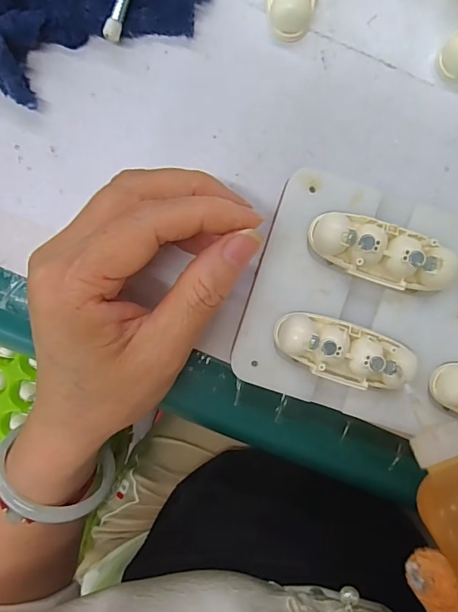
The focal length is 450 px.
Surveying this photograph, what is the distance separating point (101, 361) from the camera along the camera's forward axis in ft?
0.538

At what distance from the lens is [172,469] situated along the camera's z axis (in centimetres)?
40.2

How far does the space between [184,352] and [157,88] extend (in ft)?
0.422

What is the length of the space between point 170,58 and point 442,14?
0.414ft

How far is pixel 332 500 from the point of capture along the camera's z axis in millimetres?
303

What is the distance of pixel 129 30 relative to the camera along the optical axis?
0.210 metres

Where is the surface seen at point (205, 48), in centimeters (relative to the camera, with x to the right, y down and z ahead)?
(-1.1, -11.9, 21.5)

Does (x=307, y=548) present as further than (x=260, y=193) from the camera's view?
Yes

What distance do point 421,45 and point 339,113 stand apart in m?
0.047

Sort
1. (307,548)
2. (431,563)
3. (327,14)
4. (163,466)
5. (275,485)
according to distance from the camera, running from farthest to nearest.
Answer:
(163,466)
(275,485)
(307,548)
(327,14)
(431,563)

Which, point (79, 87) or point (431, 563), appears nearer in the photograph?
point (431, 563)

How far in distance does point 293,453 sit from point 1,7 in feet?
0.808

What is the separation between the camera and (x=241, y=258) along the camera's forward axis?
16.9cm

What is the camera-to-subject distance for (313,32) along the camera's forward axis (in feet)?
0.696

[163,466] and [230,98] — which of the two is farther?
[163,466]

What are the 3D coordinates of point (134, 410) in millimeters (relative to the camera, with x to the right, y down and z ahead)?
(-38, 42, 179)

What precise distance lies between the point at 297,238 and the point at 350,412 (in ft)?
0.272

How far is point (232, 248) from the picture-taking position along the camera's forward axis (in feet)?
0.550

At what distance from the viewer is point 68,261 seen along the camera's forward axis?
0.152 m

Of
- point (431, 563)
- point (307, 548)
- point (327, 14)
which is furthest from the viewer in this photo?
point (307, 548)

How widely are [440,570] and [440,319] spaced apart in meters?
0.102

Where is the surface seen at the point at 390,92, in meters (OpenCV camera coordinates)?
(0.076, -0.099, 0.213)

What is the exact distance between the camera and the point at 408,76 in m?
0.212
